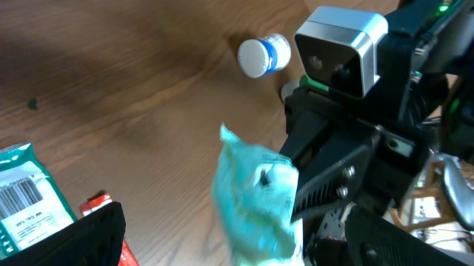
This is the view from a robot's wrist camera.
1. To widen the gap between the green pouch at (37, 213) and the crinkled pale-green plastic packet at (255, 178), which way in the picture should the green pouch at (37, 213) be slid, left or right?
Left.
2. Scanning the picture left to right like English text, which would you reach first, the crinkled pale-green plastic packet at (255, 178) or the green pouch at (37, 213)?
The green pouch.
